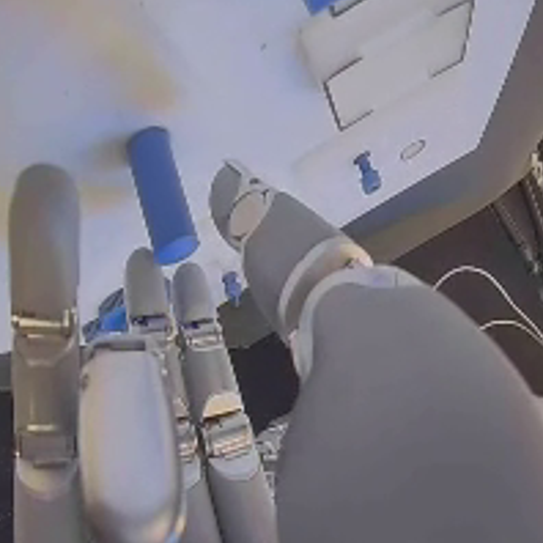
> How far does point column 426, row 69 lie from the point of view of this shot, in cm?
15.5 centimeters from the camera.
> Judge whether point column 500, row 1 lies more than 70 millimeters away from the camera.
Yes
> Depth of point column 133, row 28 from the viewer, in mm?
Roughly 103 millimeters.
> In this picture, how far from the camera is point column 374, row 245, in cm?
About 52.5 centimeters from the camera.
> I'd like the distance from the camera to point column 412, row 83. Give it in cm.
Close to 16.0 centimeters.
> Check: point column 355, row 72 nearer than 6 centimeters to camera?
No
